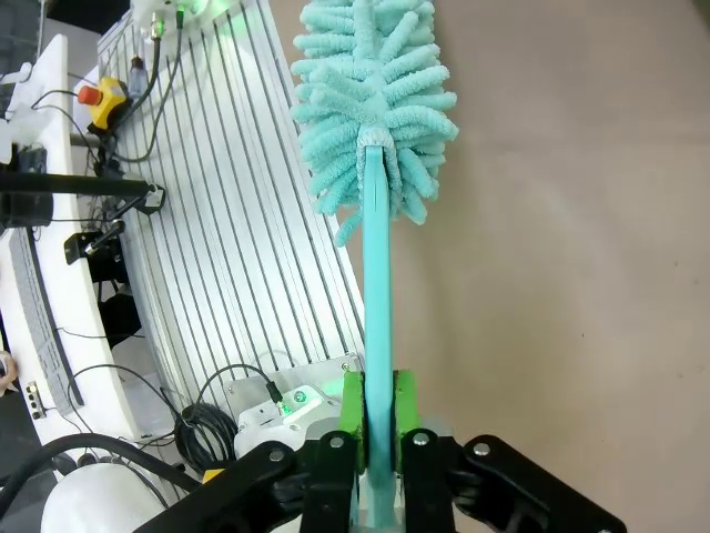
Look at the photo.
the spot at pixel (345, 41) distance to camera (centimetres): 14
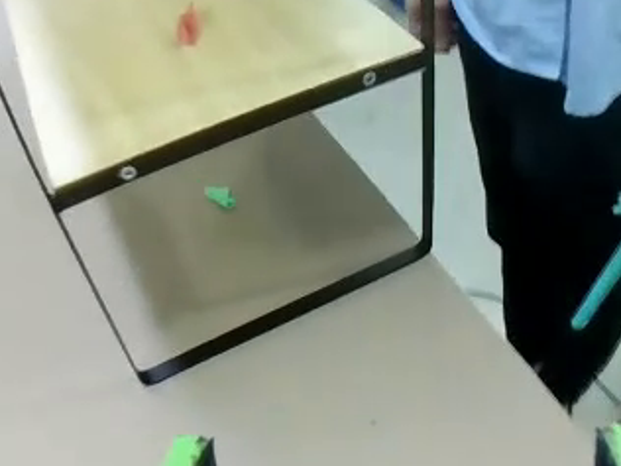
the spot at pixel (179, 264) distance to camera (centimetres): 49
